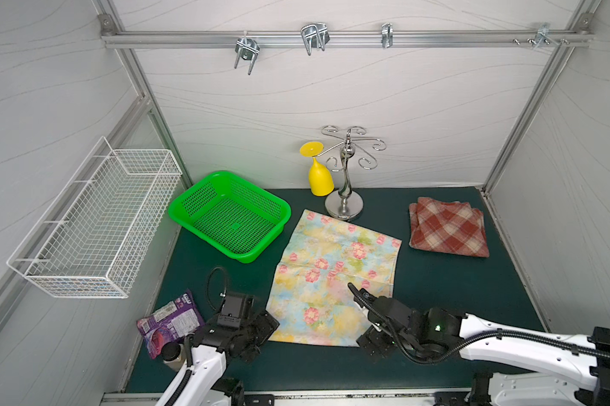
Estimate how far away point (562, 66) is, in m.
0.887
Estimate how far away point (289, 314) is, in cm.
90.9
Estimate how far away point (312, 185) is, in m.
1.054
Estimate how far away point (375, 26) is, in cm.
82.3
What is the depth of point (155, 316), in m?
0.880
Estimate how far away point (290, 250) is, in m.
1.053
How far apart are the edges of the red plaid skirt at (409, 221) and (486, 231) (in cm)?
26.2
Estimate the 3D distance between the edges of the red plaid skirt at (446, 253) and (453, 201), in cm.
21.4
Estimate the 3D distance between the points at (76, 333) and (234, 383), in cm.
37.4
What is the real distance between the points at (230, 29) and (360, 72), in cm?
36.9
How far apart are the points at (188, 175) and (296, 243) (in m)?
0.514
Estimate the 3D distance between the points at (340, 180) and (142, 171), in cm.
58.8
